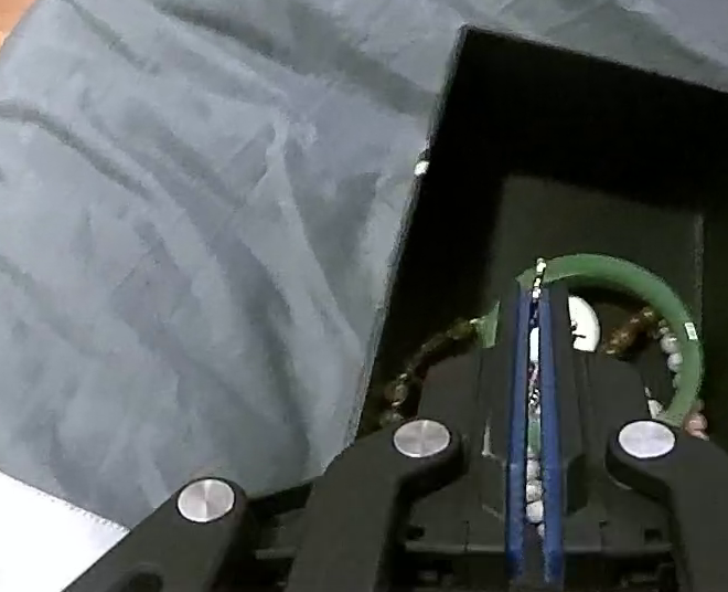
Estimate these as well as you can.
Is it the spot at pixel (514, 416) or the spot at pixel (663, 390) that's closer to the camera?
A. the spot at pixel (663, 390)
B. the spot at pixel (514, 416)
B.
Nearer to camera: the spot at pixel (132, 336), or the spot at pixel (449, 527)?
A. the spot at pixel (449, 527)
B. the spot at pixel (132, 336)
A.
How far is the spot at pixel (688, 209) from where the picture was taken?
A. 13 centimetres
B. 26 centimetres
B.
Not the pixel distance, the real one: how far is the spot at pixel (132, 336) from the spot at pixel (688, 209)?
A. 22 centimetres
B. 38 centimetres
A.
how far away is the spot at pixel (210, 20) from the camera in this shot
A. 25 centimetres
B. 7 centimetres
C. 10 centimetres
D. 16 centimetres
A.
